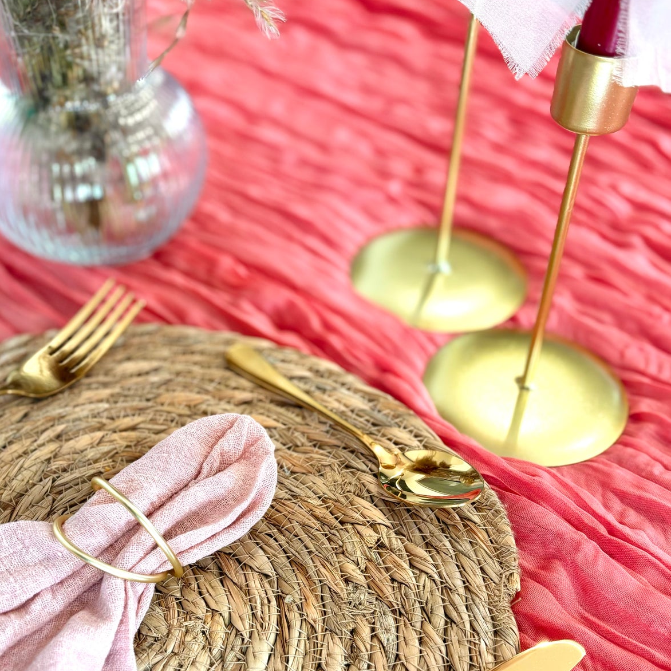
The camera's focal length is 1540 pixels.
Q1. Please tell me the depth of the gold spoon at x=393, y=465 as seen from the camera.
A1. about 62.3 centimetres

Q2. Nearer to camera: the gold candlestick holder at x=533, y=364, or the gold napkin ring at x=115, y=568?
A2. the gold napkin ring

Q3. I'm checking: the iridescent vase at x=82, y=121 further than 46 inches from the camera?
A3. no

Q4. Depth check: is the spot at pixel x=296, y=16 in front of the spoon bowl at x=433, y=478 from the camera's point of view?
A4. no

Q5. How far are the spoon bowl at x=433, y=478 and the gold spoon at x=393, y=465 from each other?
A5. about 1.7 centimetres

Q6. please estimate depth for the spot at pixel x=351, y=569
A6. about 59.1 centimetres

